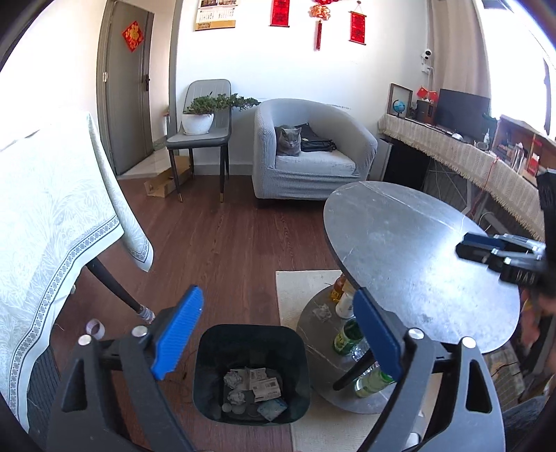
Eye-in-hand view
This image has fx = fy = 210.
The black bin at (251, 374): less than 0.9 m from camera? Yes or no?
yes
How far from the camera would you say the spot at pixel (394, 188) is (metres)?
0.492 m
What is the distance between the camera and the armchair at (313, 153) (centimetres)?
119.9 cm
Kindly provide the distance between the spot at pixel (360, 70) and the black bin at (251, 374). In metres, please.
2.012 m
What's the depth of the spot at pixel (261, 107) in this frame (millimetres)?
1166 mm
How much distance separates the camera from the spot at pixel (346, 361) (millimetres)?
487 mm
